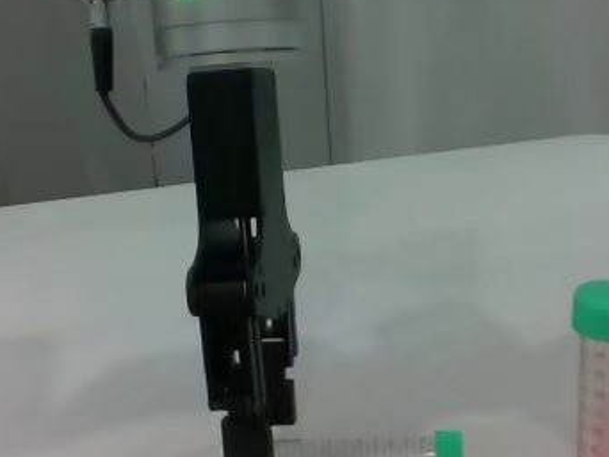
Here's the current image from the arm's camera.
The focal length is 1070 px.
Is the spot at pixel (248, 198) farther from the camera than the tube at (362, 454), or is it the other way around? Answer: the tube at (362, 454)
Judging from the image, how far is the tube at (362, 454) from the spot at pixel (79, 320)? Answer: around 21 cm
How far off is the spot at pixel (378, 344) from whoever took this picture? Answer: around 56 cm
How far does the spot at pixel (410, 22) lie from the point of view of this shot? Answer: around 147 cm
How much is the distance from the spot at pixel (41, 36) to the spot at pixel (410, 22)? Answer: around 77 cm
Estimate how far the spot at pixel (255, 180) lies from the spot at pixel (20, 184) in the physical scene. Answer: around 175 cm
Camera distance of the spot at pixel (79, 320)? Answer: around 60 cm
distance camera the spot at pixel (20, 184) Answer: around 204 cm
